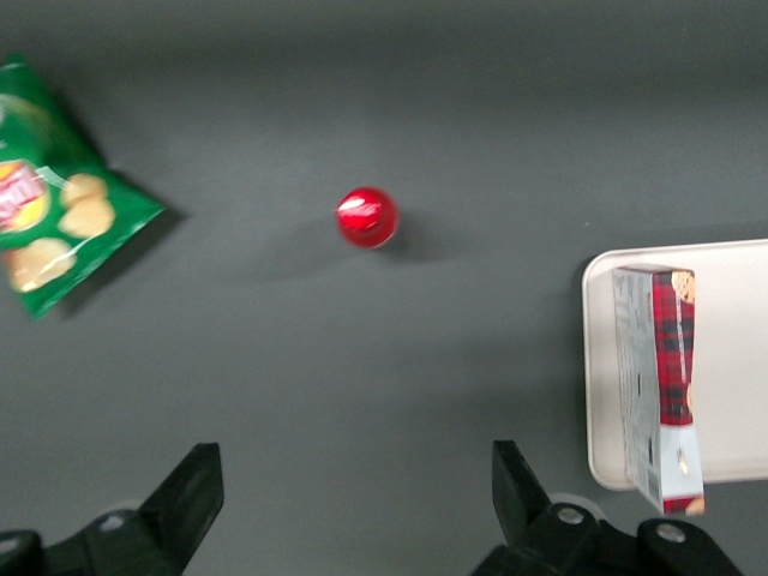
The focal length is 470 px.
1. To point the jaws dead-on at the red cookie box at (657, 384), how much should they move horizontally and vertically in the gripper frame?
Right by 0.253 m, down by 0.069 m
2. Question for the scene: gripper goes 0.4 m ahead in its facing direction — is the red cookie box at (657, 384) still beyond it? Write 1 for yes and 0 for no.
0
